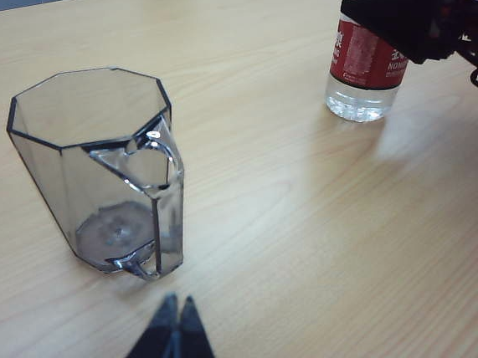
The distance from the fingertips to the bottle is 0.30 m.
